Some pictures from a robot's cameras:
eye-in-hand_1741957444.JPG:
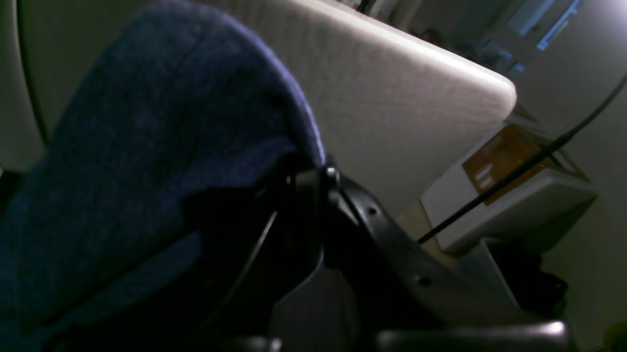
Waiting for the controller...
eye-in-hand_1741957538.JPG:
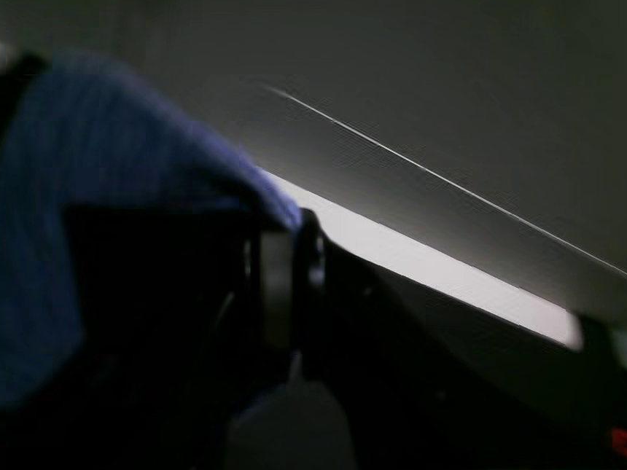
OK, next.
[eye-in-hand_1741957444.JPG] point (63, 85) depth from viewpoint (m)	0.38
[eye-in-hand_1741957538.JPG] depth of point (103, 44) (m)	0.34
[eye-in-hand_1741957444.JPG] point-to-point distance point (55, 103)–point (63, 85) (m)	0.04
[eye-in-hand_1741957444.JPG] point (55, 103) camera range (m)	0.40
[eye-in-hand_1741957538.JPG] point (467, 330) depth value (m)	0.47
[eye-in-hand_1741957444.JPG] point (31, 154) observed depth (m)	0.45
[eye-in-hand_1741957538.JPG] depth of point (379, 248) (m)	0.45
